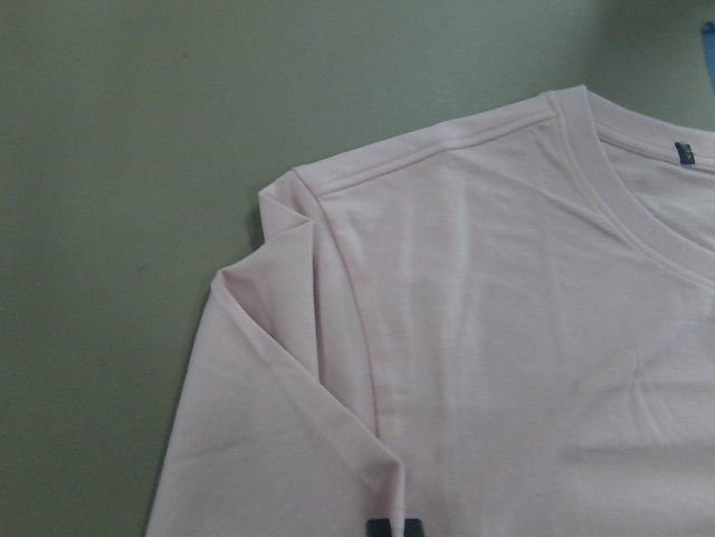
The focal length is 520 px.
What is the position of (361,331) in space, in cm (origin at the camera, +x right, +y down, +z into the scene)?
(0.1, 2.3, 19.9)

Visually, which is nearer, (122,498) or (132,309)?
(122,498)

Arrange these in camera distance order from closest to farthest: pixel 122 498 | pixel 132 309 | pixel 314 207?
pixel 122 498, pixel 132 309, pixel 314 207

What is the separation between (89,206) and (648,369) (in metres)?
0.233

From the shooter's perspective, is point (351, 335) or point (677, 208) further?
point (677, 208)

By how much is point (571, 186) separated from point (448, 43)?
9.3cm

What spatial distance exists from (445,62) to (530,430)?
173 mm

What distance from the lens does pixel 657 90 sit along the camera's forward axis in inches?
10.70

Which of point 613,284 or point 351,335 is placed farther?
point 613,284

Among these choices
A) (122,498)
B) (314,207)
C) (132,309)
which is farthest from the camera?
(314,207)

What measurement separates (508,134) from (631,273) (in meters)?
0.084

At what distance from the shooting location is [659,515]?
0.195 meters

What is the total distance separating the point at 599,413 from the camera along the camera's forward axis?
8.08 inches

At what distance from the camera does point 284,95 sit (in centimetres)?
23.1

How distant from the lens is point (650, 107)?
0.267 metres

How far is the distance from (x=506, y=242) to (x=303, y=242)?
0.087 meters

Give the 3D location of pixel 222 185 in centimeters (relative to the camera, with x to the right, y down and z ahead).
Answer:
(-5.5, -3.5, 21.1)

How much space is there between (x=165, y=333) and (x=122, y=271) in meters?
0.029

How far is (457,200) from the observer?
227 millimetres

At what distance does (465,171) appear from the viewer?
234 millimetres

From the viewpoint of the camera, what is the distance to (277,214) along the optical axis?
0.210m

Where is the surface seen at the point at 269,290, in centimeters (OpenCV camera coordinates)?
(-3.4, 0.7, 19.8)

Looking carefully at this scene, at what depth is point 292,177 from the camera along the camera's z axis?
0.217 metres
